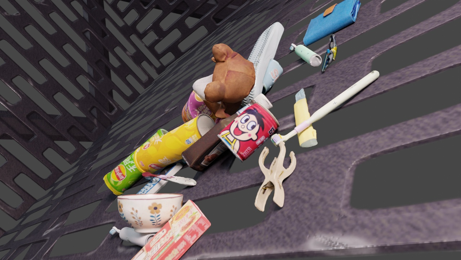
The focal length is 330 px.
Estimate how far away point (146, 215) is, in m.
0.55
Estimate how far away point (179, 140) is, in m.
0.72
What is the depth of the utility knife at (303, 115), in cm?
54.8
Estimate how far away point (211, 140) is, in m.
0.62
